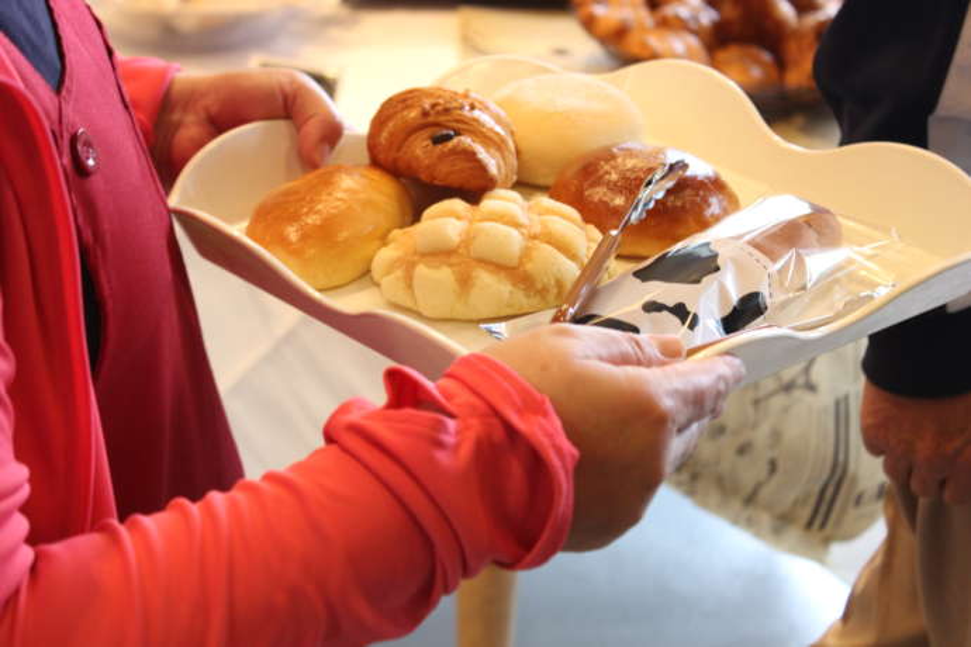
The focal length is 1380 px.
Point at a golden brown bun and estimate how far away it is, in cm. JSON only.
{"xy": [622, 183], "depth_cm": 71.5}
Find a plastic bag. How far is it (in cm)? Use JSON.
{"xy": [742, 277], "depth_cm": 63.5}
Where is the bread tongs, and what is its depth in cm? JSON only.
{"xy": [614, 238], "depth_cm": 64.6}
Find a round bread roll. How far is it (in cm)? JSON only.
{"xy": [484, 258], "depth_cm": 65.9}
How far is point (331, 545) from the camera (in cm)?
48.9
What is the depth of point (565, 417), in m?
0.52
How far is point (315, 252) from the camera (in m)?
0.67
